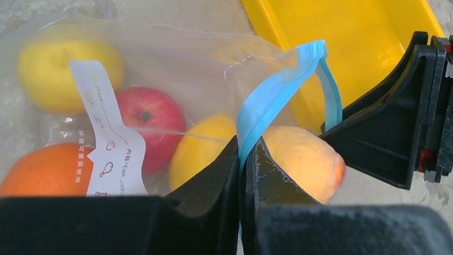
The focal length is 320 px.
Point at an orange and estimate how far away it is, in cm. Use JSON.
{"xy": [46, 172], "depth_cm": 21.8}
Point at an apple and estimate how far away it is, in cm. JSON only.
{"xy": [146, 127], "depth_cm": 25.8}
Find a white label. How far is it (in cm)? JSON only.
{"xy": [105, 127], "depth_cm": 23.9}
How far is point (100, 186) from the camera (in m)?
0.220
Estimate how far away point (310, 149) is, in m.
0.216
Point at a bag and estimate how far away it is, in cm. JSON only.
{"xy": [190, 64], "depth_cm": 35.3}
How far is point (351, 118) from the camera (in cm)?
23.5
